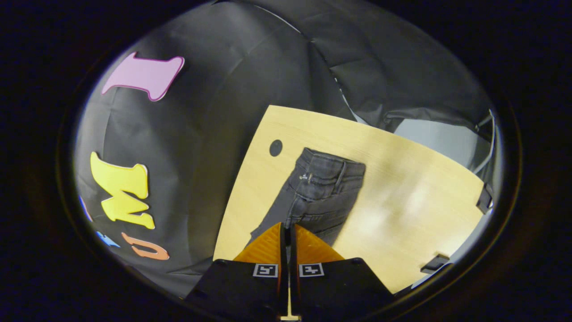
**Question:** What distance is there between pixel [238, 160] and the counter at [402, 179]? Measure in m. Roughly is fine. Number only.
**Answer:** 0.54

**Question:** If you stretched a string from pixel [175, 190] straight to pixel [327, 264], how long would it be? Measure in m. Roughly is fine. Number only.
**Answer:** 0.54

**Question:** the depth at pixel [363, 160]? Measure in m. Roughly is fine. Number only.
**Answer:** 0.25

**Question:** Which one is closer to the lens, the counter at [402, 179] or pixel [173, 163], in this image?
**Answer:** counter at [402, 179]

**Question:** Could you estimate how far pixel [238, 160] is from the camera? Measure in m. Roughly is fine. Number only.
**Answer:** 0.55

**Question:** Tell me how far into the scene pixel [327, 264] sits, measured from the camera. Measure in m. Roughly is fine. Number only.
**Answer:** 0.06

